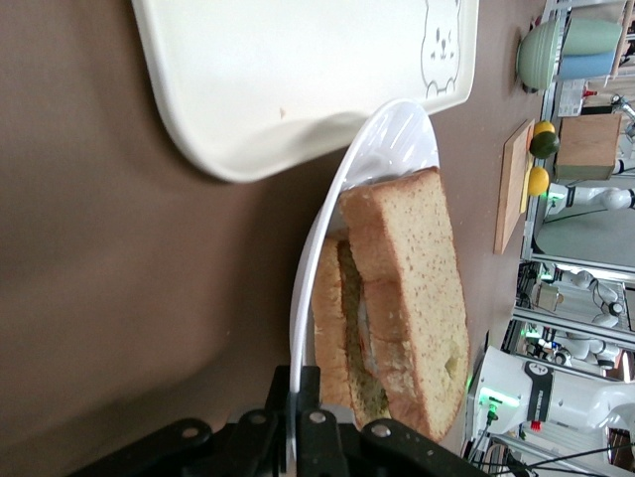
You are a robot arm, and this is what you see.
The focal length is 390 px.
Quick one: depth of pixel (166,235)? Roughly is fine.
13 cm
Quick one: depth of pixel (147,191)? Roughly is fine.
13 cm
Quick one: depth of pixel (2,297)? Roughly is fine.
10 cm
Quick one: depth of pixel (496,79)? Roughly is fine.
57 cm
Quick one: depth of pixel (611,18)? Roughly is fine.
87 cm
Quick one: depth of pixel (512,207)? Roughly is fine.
83 cm
